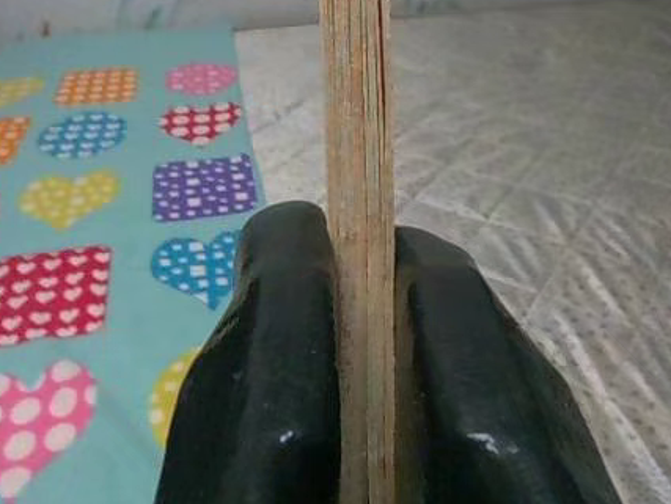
less depth (the point at x=437, y=398 vs the point at x=43, y=335):
The point at x=437, y=398.
closest to lens, the point at x=473, y=82 or the point at x=624, y=214:
The point at x=624, y=214.
distance camera to the point at x=572, y=69:
108.8 cm.
measured depth of the point at x=582, y=101:
99.2 cm.
the point at x=68, y=52 camera depth:
109.8 cm.
